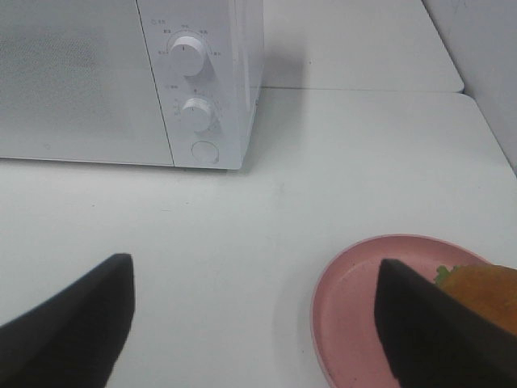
Set the gripper width for the white dial at (198, 116): how wide is it? A rough figure will do. Answer in a sentence.

The breadth of the white dial at (198, 116) is about 4 cm.

For a two-finger grasp, how wide is the round button at (187, 50)? A rough figure will do. Answer in a sentence.

In reality, the round button at (187, 50) is 4 cm wide.

Estimate the distance that separates the round button at (187, 50) and the white dial at (198, 116). A rough figure will do. Reply in plain English.

Straight-line distance, the round button at (187, 50) to the white dial at (198, 116): 8 cm.

Check which of the white dial at (198, 116) and the pink plate is farther from the camera. Answer in a sentence.

Of the white dial at (198, 116) and the pink plate, the one sitting further away is the white dial.

